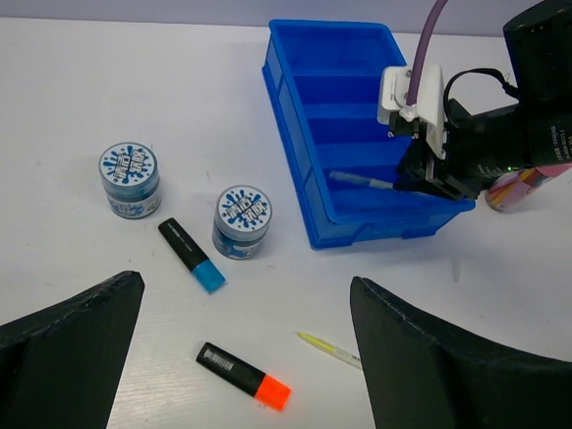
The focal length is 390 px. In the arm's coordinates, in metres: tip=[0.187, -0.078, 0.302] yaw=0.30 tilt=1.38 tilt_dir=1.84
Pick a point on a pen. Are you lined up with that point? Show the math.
Pen: at (321, 344)
Where the gripper would land, going straight down: (201, 384)
Error right in the image: about 0.134 m
Error up in the image: about 0.048 m
Image right, in the arm's axes = (cos(yaw), sin(yaw)) = (cos(0.30), sin(0.30)) = (0.955, 0.296)
Image up, in the arm's axes = (-sin(yaw), cos(yaw)) = (-0.296, 0.955)
Move = error right * image right + error up * image up = 0.134 * (0.955, 0.296) + 0.048 * (-0.296, 0.955) = (0.114, 0.086) m
Target = tip + move = (0.187, -0.078) + (0.114, 0.086) = (0.301, 0.008) m
Distance to move = sqrt(0.114^2 + 0.086^2) = 0.143 m
Lined up (within 0.02 m)? 0.143 >= 0.02, so no
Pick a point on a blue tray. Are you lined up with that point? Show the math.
Blue tray: at (348, 216)
Where the gripper would land, going straight down: (201, 384)
Error right in the image: about 0.144 m
Error up in the image: about 0.171 m
Image right, in the arm's axes = (cos(yaw), sin(yaw)) = (cos(0.30), sin(0.30)) = (0.955, 0.296)
Image up, in the arm's axes = (-sin(yaw), cos(yaw)) = (-0.296, 0.955)
Move = error right * image right + error up * image up = 0.144 * (0.955, 0.296) + 0.171 * (-0.296, 0.955) = (0.087, 0.206) m
Target = tip + move = (0.187, -0.078) + (0.087, 0.206) = (0.274, 0.128) m
Distance to move = sqrt(0.087^2 + 0.206^2) = 0.224 m
Lined up (within 0.02 m)? 0.224 >= 0.02, so no
